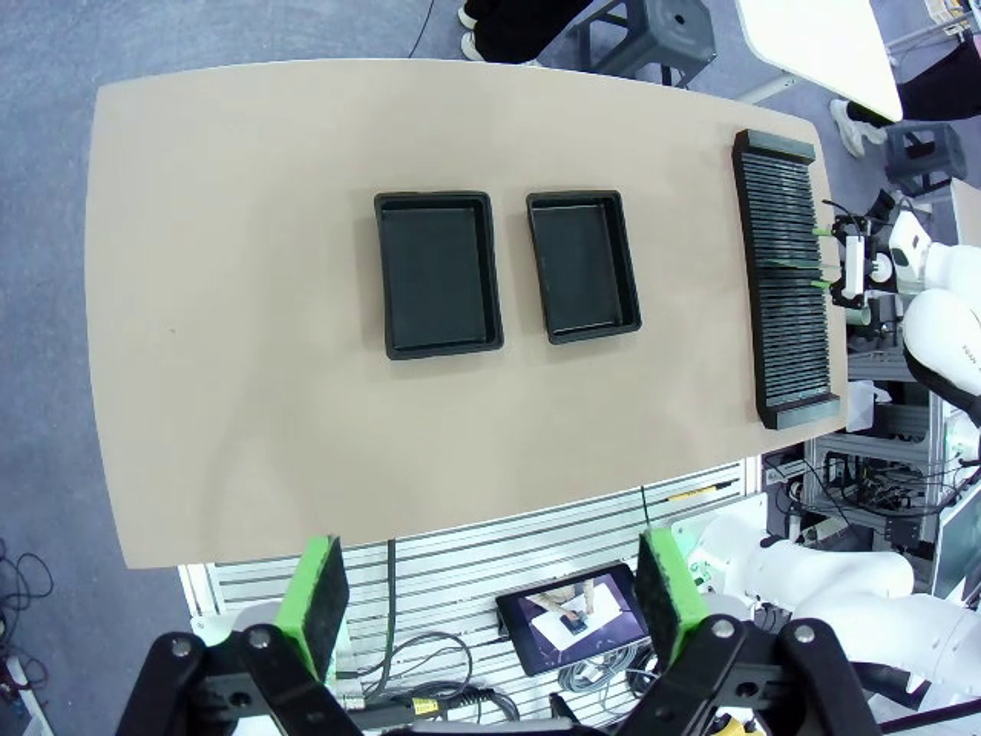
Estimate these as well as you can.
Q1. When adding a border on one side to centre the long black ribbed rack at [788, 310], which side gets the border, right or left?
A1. right

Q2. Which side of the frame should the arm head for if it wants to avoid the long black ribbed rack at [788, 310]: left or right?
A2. left

